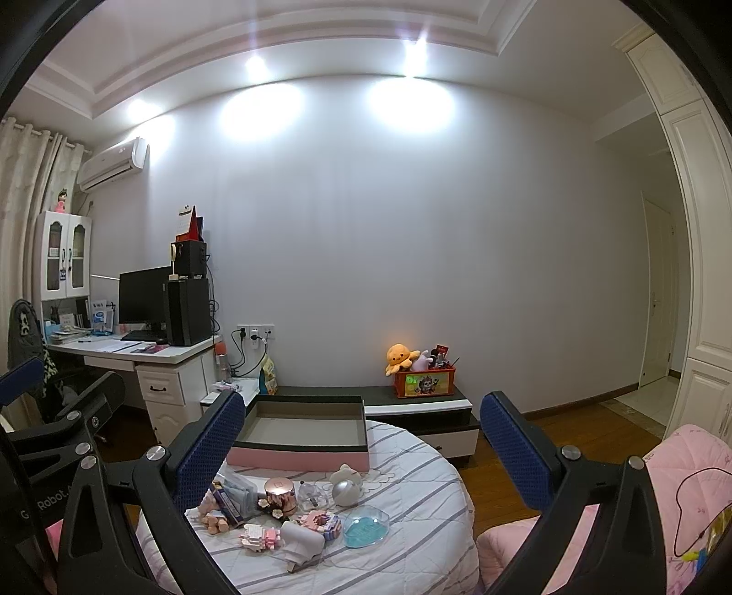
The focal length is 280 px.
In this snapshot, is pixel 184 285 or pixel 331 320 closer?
pixel 184 285

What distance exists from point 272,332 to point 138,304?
0.960 metres

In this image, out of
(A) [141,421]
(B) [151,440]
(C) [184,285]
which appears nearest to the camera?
(C) [184,285]

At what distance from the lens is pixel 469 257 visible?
161.1 centimetres

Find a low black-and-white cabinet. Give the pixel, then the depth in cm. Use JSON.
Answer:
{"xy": [411, 408], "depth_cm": 134.4}

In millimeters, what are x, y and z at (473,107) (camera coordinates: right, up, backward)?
(810, 1483, -1511)

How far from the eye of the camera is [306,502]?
0.363 metres

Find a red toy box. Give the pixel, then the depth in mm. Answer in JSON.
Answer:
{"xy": [423, 382], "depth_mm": 1469}

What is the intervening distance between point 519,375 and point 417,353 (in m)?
0.831

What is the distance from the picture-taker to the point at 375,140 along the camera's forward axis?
152.7 cm

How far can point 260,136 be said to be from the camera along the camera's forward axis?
58.95 inches

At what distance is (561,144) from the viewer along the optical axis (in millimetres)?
1538

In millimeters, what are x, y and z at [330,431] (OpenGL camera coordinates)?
(-69, -268, -599)

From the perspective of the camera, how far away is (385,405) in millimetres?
1399

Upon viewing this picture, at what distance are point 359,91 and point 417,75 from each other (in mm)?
461

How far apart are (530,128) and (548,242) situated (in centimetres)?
93.0

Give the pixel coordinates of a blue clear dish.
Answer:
(367,525)

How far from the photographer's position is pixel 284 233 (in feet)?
5.133

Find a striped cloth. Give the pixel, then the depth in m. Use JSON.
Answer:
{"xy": [425, 541], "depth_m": 0.275}

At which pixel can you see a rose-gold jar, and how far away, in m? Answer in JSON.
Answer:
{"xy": [279, 492], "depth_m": 0.333}

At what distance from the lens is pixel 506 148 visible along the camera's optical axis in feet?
5.073

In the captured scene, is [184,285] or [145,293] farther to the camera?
[145,293]
